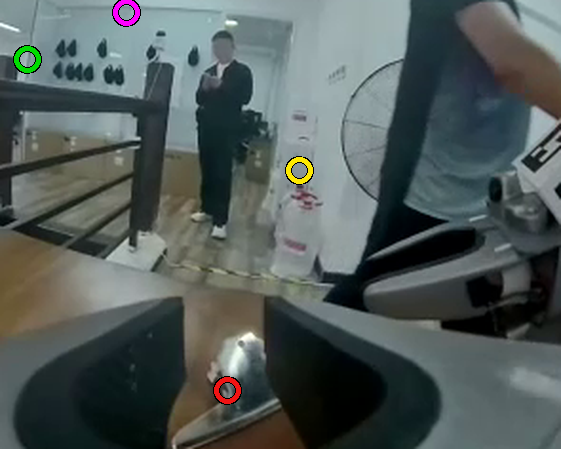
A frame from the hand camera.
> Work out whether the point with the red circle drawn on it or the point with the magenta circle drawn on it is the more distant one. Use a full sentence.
From the camera's viewpoint, the farther of the point with the red circle drawn on it and the point with the magenta circle drawn on it is the point with the magenta circle drawn on it.
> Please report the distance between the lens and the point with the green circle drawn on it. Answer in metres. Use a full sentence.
From the lens, the point with the green circle drawn on it is about 2.29 m away.
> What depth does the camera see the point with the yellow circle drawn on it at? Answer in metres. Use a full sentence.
From the lens, the point with the yellow circle drawn on it is about 2.68 m away.
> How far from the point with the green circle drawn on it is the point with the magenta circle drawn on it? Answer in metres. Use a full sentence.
Measured in 3D, the distance from the point with the magenta circle drawn on it to the point with the green circle drawn on it is 1.44 m.
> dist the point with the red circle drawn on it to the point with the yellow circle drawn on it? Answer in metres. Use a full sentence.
The distance of the point with the red circle drawn on it from the point with the yellow circle drawn on it is about 2.53 m.
